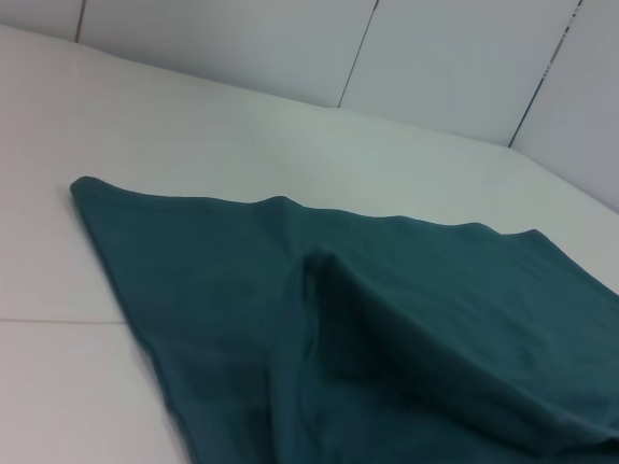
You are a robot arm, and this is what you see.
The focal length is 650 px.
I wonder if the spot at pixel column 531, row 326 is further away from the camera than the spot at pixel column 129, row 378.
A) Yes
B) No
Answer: A)
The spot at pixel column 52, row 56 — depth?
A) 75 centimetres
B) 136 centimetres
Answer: A)
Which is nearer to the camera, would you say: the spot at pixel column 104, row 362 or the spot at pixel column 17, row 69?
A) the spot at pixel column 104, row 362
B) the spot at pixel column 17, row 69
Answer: A)
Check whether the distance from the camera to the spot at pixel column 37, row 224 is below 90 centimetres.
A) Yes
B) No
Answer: A)
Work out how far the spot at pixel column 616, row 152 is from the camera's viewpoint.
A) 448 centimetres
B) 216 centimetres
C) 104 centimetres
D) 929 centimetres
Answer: C)
